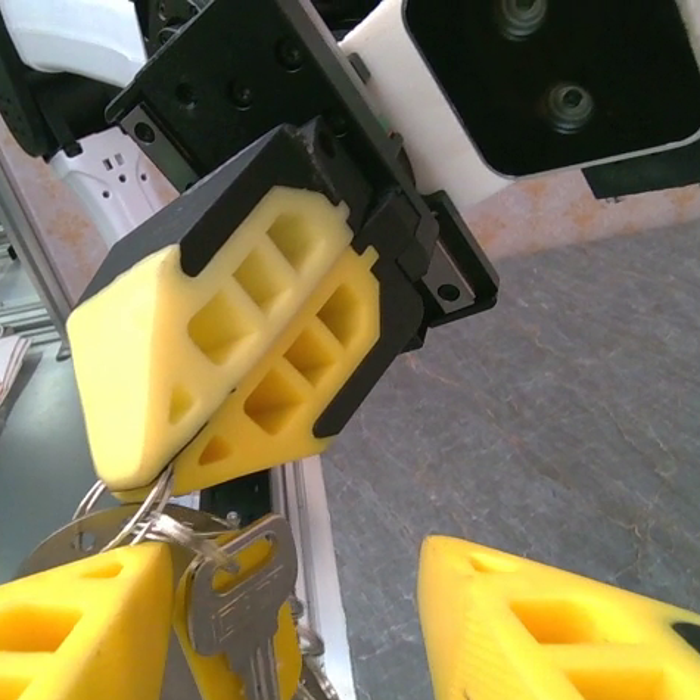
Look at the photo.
right of the claw: the key located at <232, 622>?

No

Work out whether, in its camera frame, the gripper shifts up or down to point straight at the key located at <232, 622>.

Down

